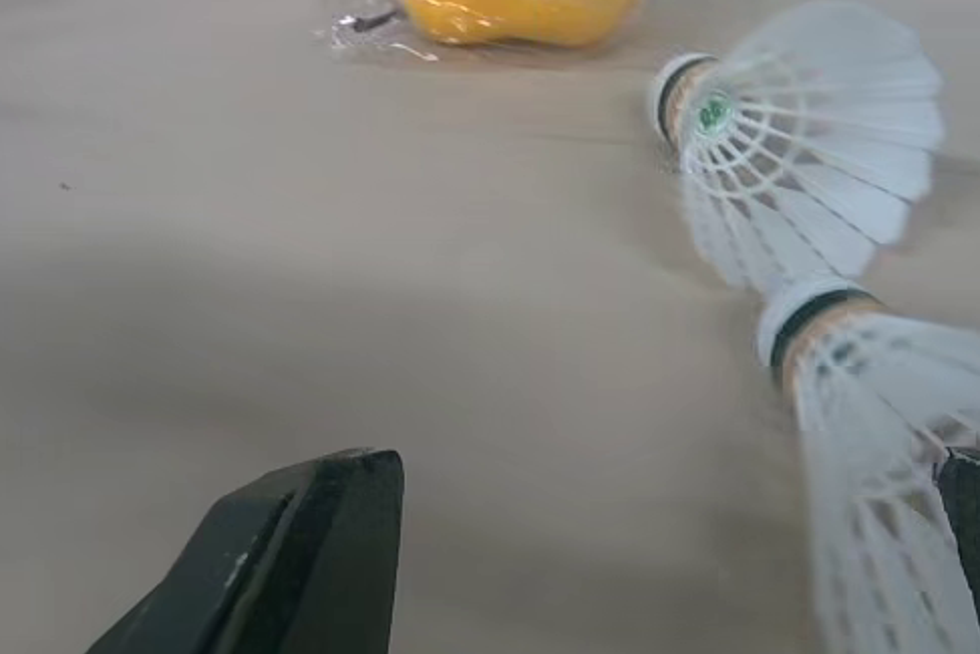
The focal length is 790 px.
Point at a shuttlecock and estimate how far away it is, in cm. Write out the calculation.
Position in the image: (801, 135)
Edges: (683, 192), (934, 103)
Size in the image = sqrt((934 - 683)**2 + (192 - 103)**2) = 266 px
Physical size ~ 6.5 cm
Depth = focal length * physical size / size in the image = 790 * 6.5 / 266 = 19.3 cm
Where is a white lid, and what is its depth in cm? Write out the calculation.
Position in the image: (793, 296)
Edges: (756, 340), (837, 277)
Size in the image = sqrt((837 - 756)**2 + (340 - 277)**2) = 103 px
Physical size ~ 2.0 cm
Depth = focal length * physical size / size in the image = 790 * 2.0 / 103 = 15.3 cm
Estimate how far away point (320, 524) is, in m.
0.072
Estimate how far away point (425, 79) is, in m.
0.249
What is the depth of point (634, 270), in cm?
18.3
